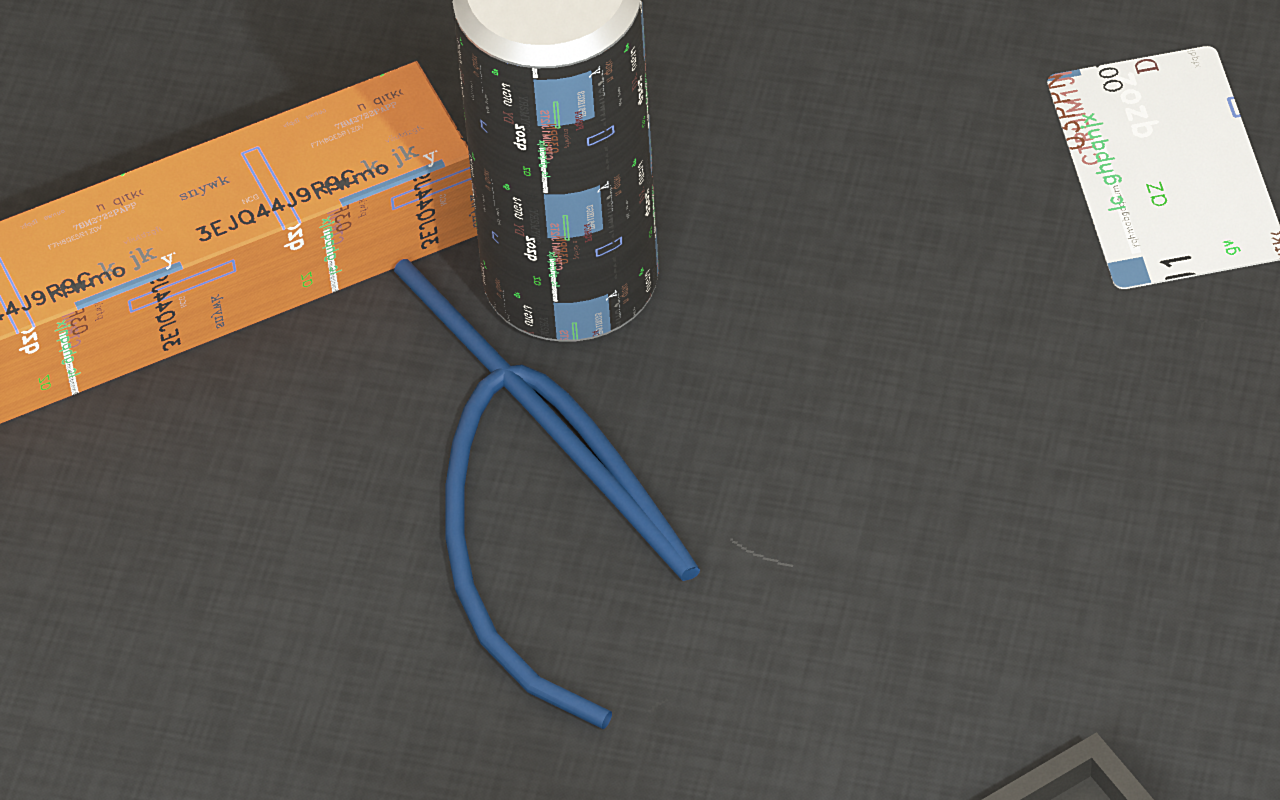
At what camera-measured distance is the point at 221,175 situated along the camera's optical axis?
1.500 metres

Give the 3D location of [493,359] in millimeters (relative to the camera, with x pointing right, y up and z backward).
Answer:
(-43, 12, -1496)

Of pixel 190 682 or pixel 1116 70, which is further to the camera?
pixel 1116 70

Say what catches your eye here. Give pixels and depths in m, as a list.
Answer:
- can [560,161]: 1.433 m

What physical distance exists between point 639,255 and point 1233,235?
0.182 meters

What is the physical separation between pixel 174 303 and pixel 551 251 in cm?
11.5

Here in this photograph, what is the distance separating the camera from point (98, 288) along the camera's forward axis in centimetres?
147.6

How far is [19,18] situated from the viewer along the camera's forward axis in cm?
159.2

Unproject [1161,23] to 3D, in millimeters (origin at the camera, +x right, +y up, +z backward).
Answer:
(162, 117, -1571)

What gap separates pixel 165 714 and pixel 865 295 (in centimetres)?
24.8

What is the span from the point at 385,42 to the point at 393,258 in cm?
9.1

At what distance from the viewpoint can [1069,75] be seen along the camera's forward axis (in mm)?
1559

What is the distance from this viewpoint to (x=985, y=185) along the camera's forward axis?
153.5 cm

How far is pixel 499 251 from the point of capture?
1.479 m

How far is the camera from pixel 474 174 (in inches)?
57.66

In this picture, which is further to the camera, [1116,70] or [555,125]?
[1116,70]

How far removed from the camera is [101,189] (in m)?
1.498
